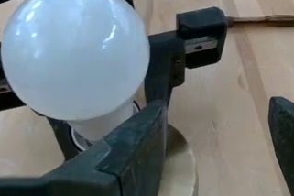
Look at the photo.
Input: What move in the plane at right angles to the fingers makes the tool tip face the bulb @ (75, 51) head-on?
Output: 0.054 m to the left and 0.022 m up
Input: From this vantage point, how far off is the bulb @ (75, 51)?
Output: 0.110 m
